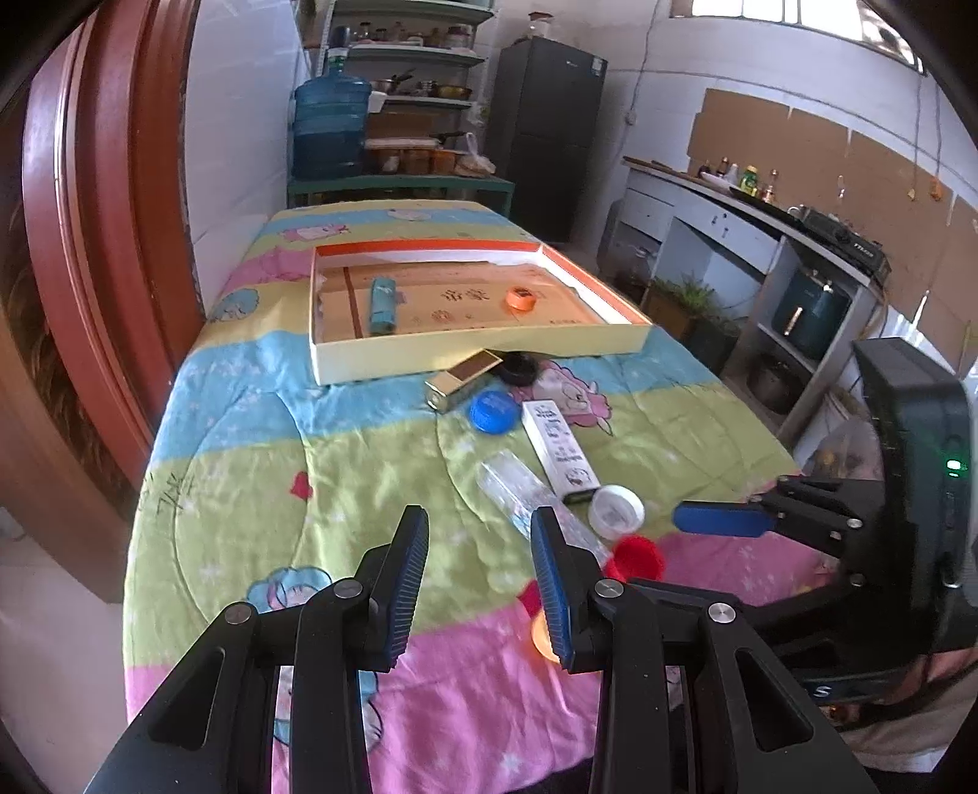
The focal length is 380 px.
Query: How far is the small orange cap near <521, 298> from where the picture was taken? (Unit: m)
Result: Relative to the camera, the small orange cap near <521, 298> sits at a depth of 0.356m.
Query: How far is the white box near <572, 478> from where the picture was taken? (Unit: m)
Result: Relative to the camera, the white box near <572, 478> sits at a depth of 0.203m.
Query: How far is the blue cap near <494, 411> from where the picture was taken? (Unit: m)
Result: Relative to the camera, the blue cap near <494, 411> sits at a depth of 0.233m.
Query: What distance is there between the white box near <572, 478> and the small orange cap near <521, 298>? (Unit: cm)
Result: The actual distance between the white box near <572, 478> and the small orange cap near <521, 298> is close to 21.5cm.
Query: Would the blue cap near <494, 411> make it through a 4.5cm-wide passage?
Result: yes
